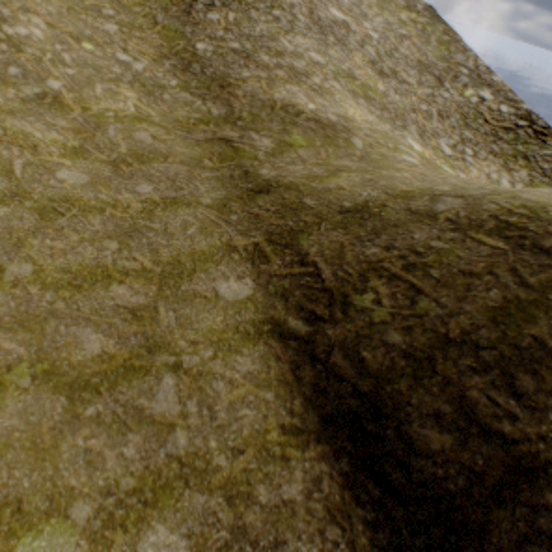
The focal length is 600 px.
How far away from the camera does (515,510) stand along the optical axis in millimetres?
14075

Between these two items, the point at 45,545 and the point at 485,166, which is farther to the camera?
the point at 485,166

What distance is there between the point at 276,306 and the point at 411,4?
4287cm

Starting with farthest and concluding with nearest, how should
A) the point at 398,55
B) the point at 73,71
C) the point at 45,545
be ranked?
the point at 398,55 > the point at 73,71 > the point at 45,545

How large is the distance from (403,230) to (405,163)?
8509 millimetres

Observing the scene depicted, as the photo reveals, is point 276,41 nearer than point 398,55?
Yes

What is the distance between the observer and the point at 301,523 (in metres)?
14.2

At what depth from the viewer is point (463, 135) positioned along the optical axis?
41.2 metres

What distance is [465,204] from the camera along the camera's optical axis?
19.9 metres

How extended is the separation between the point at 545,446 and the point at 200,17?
2767 cm

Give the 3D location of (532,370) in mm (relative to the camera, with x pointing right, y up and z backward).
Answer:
(6039, -2037, -15659)

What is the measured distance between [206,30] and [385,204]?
686 inches

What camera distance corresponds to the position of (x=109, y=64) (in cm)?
2605

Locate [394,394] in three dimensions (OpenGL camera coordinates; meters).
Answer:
(2.78, -2.67, -15.61)

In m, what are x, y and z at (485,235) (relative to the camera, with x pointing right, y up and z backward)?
(6.14, 1.38, -18.52)

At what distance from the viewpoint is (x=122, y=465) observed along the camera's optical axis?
14.1m

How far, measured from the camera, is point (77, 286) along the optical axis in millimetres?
16571

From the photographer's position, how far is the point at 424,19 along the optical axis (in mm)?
49628

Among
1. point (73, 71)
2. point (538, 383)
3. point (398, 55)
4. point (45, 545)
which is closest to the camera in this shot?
point (45, 545)

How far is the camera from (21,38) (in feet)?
76.0

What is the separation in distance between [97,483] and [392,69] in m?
35.4

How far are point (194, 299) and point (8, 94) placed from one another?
11016mm

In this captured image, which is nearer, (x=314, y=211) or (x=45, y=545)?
(x=45, y=545)
